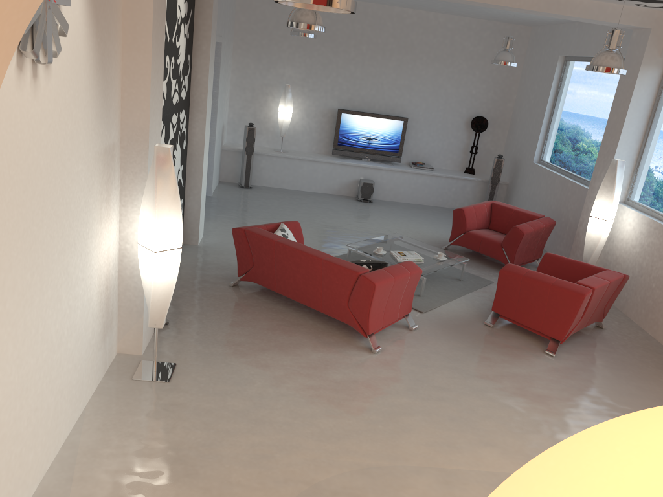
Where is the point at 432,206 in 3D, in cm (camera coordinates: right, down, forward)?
(197, -81, 1114)

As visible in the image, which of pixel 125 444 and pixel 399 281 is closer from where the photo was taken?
pixel 125 444

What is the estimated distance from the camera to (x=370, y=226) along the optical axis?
9.21m

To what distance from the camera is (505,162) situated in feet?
37.2

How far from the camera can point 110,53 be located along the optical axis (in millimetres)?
3700

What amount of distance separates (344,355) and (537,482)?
141 inches

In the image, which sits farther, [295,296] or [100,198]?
[295,296]

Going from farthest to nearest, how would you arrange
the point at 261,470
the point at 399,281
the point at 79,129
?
the point at 399,281 > the point at 261,470 > the point at 79,129

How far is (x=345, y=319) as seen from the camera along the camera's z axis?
5376 millimetres

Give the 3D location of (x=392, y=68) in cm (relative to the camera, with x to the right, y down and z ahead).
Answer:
(116, -341, 1090)

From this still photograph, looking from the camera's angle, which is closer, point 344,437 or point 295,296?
point 344,437

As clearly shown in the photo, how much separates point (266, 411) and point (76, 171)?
211 cm

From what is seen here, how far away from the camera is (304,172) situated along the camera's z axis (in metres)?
10.8

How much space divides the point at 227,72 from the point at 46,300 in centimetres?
789

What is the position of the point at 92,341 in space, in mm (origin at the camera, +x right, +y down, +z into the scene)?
(-1657, 645, 3988)

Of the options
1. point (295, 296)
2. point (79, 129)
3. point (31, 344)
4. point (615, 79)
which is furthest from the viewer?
point (615, 79)

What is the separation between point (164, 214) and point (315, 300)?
78.4 inches

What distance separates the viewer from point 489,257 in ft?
27.8

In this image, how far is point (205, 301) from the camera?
5803mm

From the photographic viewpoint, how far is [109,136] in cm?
387

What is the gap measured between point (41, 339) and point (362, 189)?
8.04m

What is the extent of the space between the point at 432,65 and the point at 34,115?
9306mm

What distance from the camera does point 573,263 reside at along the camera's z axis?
644 cm
